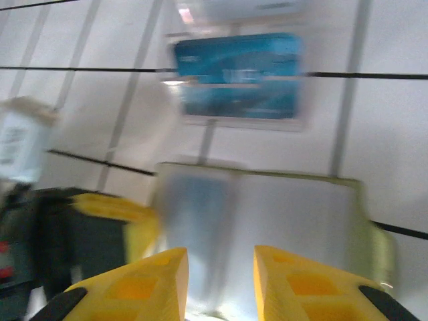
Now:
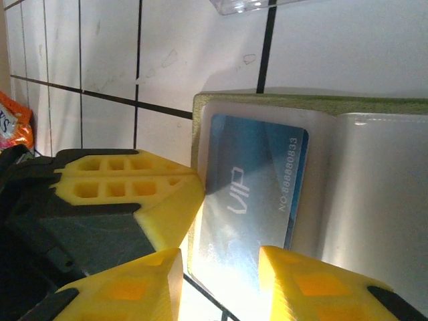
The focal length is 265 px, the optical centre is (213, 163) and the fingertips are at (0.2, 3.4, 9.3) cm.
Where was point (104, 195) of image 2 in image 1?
[106, 213]
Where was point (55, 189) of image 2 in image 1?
[72, 206]
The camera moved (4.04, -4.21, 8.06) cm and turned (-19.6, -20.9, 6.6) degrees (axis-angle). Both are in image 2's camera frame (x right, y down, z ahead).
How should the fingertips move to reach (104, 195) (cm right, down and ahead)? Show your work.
In image 1: (106, 213)
Lens distortion: small
Corrected for the turn = (106, 213) rotated by (19.6, 20.9, -6.6) degrees = (210, 126)
Disparity in x = 210 - 104 = 106 px
Pixels from centre = 210 - 213 = -3 px
Depth = (focal length × move right - pixels from centre × move ahead) / disparity = (265 × 4.04 - (-3) × 8.06) / 106 = (1070.6 - (-24.18)) / 106 = 1094.78 / 106 = 10.3 cm
Right of the camera = (x - centre x) × depth / focal length = (104 - 213) × 10.3 / 265 = -4.2 cm
Down from the camera = (y - centre y) × depth / focal length = (195 - 163) × 10.3 / 265 = 1.2 cm
From the fingertips = (right, down, depth) - fingertips = (-4.2, 1.2, 10.3) - (0.2, 3.4, 9.3) = (-4.4, -2.2, 1.0) cm
Would closing now pinch that exact spot? no
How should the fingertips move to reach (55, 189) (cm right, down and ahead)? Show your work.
In image 1: (72, 206)
Lens distortion: small
Corrected for the turn = (72, 206) rotated by (19.6, 20.9, -6.6) degrees = (181, 123)
Disparity in x = 181 - 55 = 126 px
Pixels from centre = 181 - 213 = -32 px
Depth = (focal length × move right - pixels from centre × move ahead) / disparity = (265 × 4.04 - (-32) × 8.06) / 126 = (1070.6 - (-257.92)) / 126 = 1328.52 / 126 = 10.5 cm
Right of the camera = (x - centre x) × depth / focal length = (55 - 213) × 10.5 / 265 = -6.3 cm
Down from the camera = (y - centre y) × depth / focal length = (189 - 163) × 10.5 / 265 = 1.0 cm
From the fingertips = (right, down, depth) - fingertips = (-6.3, 1.0, 10.5) - (0.2, 3.4, 9.3) = (-6.5, -2.4, 1.2) cm
Would closing now pinch that exact spot? no
